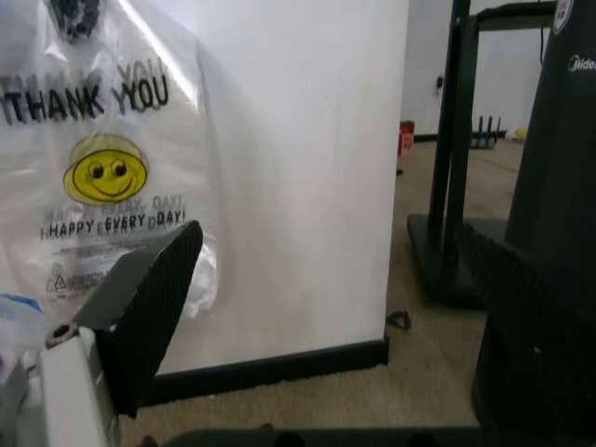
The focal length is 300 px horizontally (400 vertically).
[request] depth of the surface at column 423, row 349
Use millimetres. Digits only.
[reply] 699
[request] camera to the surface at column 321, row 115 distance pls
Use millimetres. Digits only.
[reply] 526
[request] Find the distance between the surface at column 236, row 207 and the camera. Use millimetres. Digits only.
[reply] 540
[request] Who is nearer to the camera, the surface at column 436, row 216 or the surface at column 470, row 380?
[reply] surface at column 470, row 380
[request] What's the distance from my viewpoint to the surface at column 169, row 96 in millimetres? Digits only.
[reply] 413
